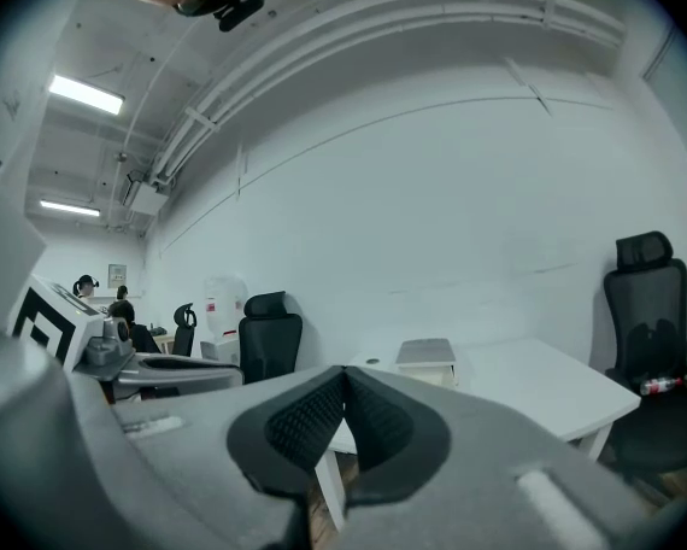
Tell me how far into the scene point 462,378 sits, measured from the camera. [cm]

That's 50.9 cm.

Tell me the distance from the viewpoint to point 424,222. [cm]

Close to 86.5 cm.

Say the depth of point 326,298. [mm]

About 1069 mm.

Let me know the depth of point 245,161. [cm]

152.9 cm from the camera.

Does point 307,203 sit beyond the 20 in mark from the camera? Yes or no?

Yes

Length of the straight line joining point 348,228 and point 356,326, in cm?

Roughly 55.6 cm.

